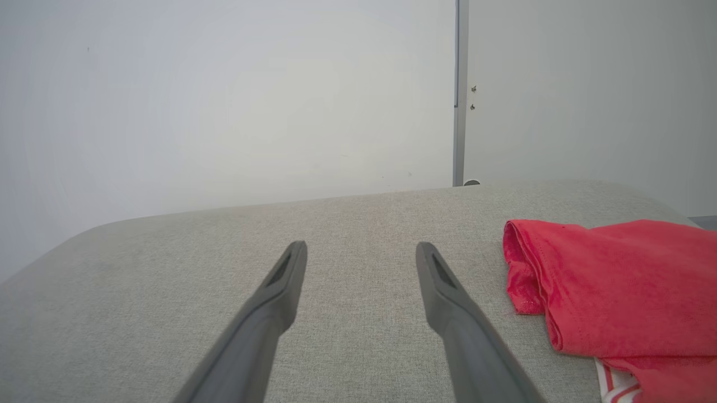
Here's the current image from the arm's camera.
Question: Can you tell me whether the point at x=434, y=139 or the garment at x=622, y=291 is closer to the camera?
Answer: The garment at x=622, y=291

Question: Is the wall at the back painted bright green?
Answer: No, it's white or pale grey.

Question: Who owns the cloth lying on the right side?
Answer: The photo can't tell me that.

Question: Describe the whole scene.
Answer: A gripper with two dark grey fingers is held over a flat, grey surface with a fabric-like texture. A folded red cloth lies on the right, with a bit of white striped material showing beneath it. Behind the surface is a plain pale wall or panel with a vertical metallic strip.

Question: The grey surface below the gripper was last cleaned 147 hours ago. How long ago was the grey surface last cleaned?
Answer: 147 hours ago.

